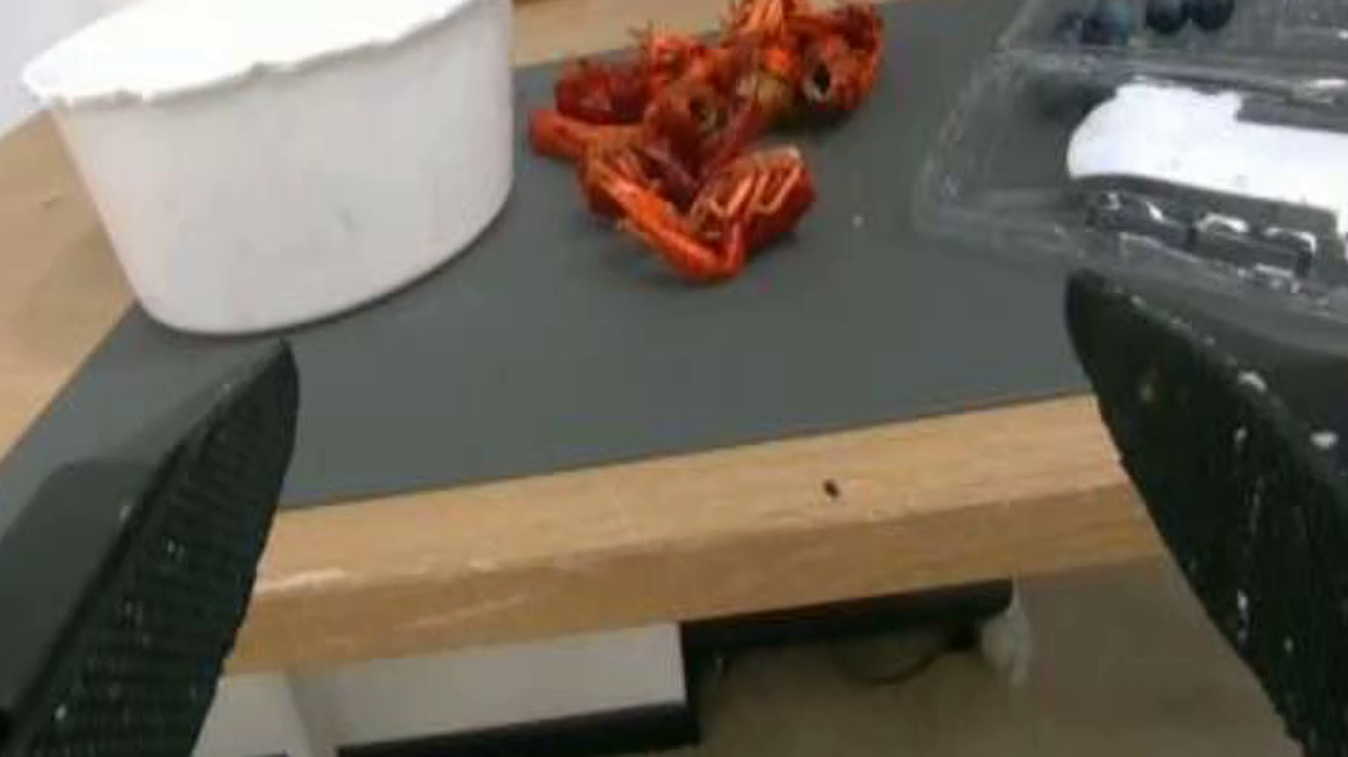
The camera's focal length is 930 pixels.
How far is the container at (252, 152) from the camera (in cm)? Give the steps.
Real span ~ 18.0 cm
Opposite edges: (95, 203), (510, 69)
Span in the image = sqrt((510 - 95)**2 + (203 - 69)**2) = 436 px
Depth = focal length * real span / span in the image = 930 * 18.0 / 436 = 38.4 cm
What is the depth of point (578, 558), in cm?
25.6
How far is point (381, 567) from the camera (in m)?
0.264
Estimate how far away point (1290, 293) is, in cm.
28.7
